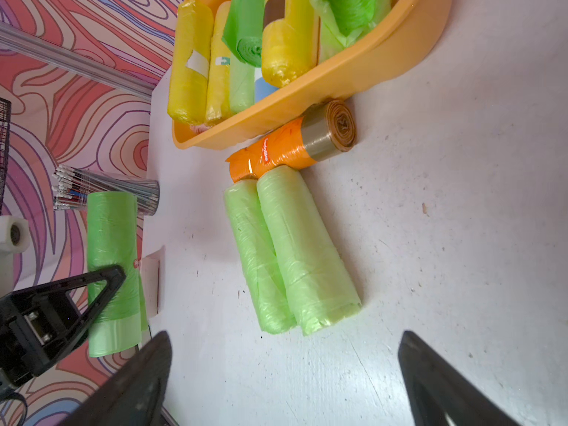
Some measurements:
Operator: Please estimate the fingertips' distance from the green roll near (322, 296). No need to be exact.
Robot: 10 centimetres away.
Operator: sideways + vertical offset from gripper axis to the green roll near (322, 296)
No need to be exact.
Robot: Shift 3 centimetres right and 6 centimetres down.
